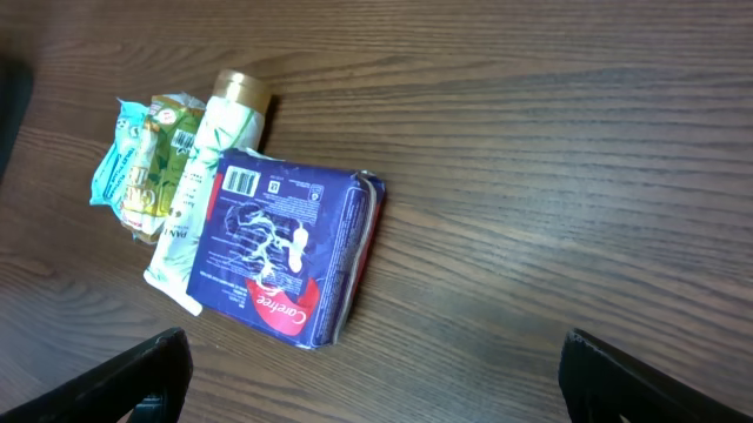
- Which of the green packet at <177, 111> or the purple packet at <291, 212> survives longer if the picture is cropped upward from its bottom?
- The green packet.
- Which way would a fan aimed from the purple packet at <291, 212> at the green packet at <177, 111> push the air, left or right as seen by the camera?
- Left.
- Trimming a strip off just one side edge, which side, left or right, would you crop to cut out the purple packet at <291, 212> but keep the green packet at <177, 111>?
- Right.
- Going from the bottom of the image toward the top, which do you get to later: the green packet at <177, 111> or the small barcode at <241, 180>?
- The green packet.
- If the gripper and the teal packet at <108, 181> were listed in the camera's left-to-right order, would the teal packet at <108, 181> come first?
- Yes.
